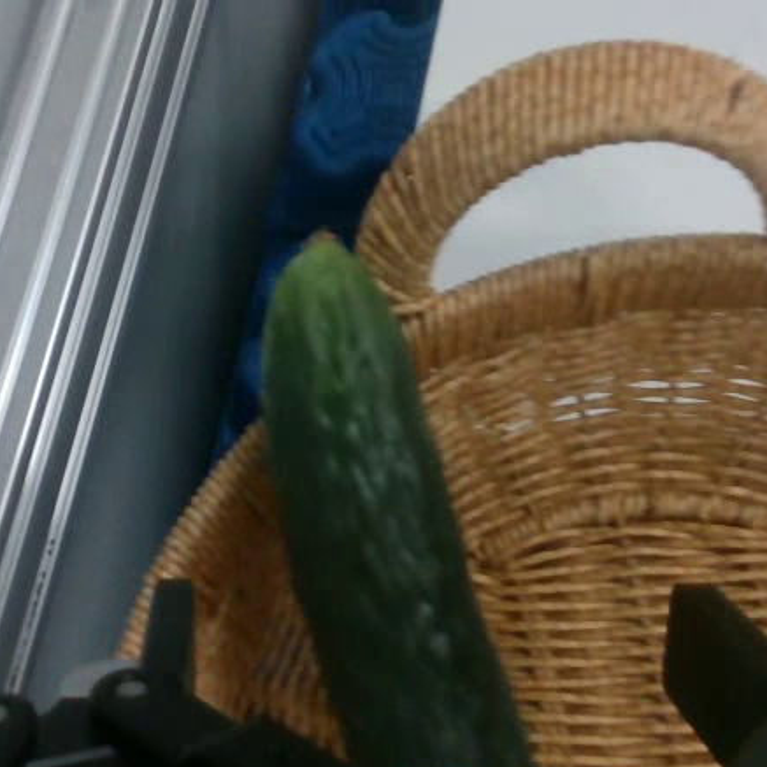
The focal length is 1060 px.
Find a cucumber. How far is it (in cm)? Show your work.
Position in the image: (420, 694)
Edge pixels: (289, 548), (448, 499)
Size in the image = sqrt((448 - 289)^2 + (548 - 499)^2) = 166 px
Actual size ≈ 3.6 cm
Depth = focal length * actual size / size in the image = 1060 * 3.6 / 166 = 23.0 cm
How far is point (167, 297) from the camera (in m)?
0.624
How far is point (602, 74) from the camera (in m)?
0.220
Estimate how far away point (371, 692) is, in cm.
21.8
